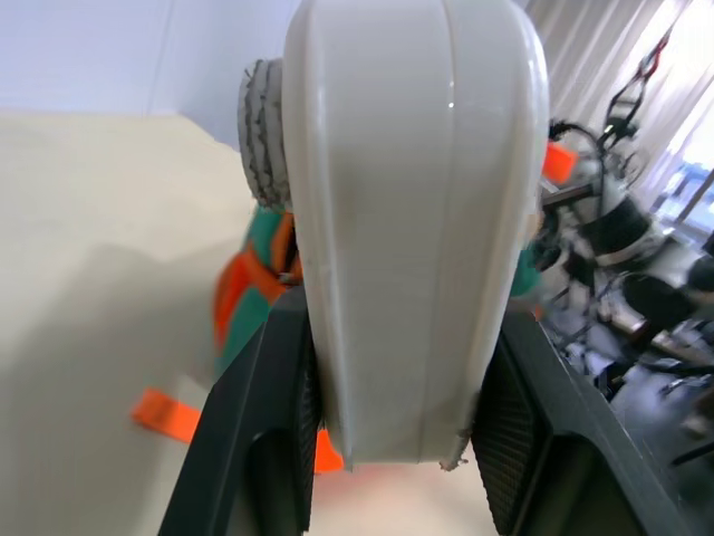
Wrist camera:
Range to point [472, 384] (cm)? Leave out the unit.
6.9
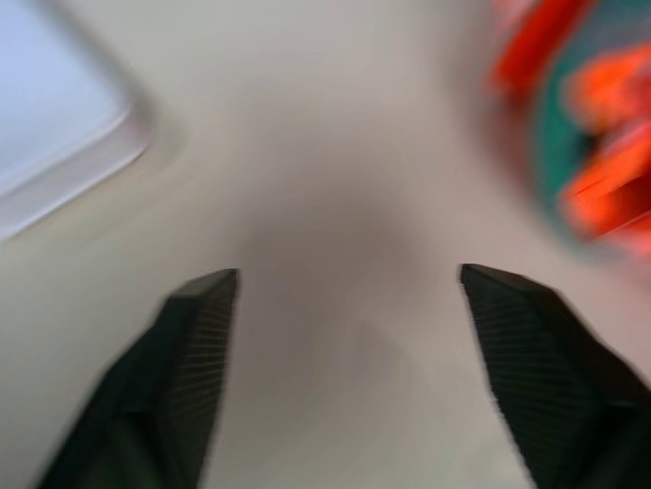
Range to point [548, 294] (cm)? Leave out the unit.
7.4
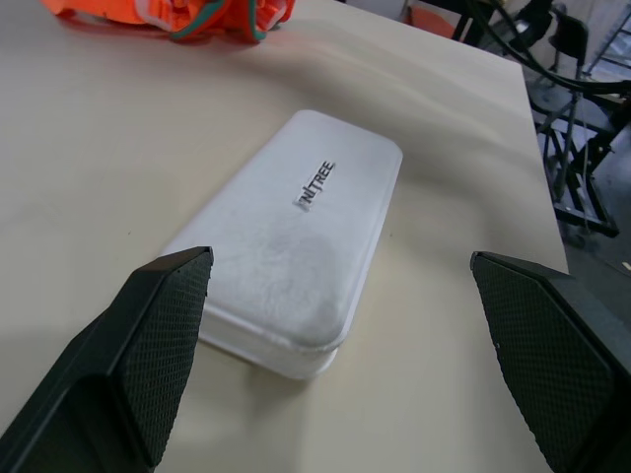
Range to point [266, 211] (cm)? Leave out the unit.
18.4
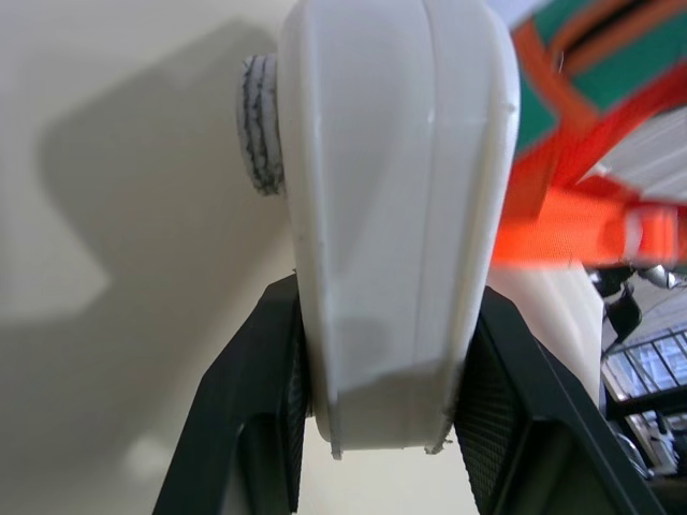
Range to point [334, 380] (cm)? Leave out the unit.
6.9
